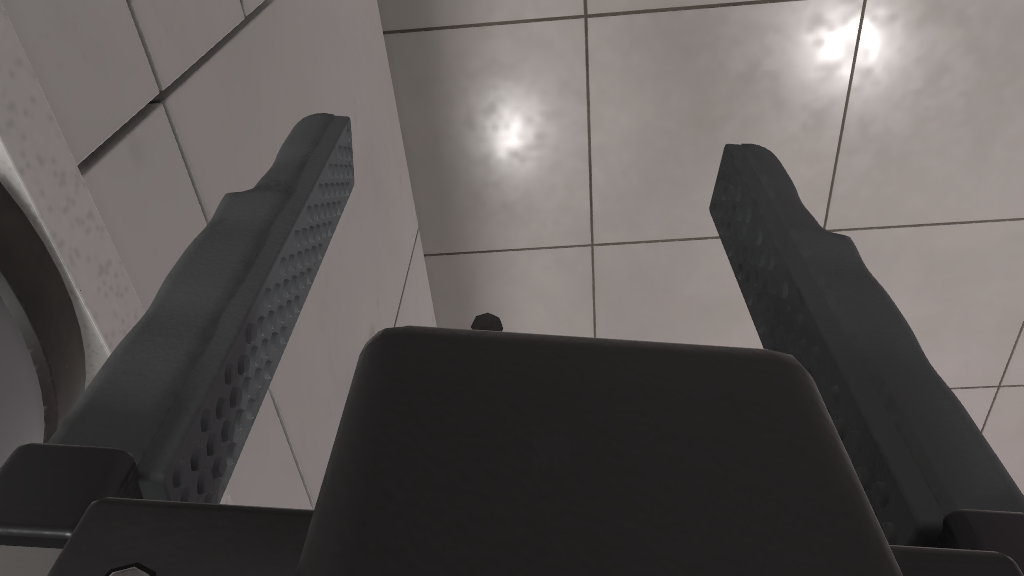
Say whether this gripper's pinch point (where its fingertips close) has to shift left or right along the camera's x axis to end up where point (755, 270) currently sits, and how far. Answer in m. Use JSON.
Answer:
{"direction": "right", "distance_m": 0.039}

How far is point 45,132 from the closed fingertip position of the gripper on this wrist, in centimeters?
18.7

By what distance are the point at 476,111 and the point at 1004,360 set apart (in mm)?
1129

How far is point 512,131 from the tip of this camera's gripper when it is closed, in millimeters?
1053

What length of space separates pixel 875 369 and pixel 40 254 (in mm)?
254

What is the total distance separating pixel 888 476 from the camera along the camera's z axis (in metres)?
0.087

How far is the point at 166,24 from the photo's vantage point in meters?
0.415

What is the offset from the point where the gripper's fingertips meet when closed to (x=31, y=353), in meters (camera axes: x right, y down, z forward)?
(-0.164, 0.049, 0.080)

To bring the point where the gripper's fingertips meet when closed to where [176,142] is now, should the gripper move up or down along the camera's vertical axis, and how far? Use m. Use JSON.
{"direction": "up", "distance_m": 0.054}

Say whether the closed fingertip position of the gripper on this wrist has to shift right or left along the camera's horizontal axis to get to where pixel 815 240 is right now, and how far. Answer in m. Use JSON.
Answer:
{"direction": "right", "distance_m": 0.047}

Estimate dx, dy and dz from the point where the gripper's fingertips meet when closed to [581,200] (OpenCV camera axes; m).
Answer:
(0.113, -0.121, 1.098)

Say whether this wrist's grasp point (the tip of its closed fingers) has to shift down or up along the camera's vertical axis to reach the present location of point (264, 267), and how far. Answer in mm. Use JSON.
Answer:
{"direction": "down", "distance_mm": 25}

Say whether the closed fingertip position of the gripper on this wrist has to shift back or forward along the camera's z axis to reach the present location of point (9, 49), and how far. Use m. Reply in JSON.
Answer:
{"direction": "forward", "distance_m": 0.072}

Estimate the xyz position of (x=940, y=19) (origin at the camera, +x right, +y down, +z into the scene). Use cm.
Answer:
(62.2, -39.0, 108.1)

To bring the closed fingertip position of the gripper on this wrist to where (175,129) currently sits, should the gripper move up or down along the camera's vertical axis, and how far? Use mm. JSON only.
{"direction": "up", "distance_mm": 62}

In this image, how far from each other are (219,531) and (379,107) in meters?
0.897

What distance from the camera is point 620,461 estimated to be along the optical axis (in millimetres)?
42

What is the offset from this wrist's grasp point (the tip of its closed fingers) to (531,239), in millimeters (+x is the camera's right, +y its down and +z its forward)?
(29, -58, 1145)

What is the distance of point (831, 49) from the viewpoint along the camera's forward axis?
1.109 metres

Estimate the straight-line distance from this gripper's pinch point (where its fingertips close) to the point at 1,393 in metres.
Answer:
0.188
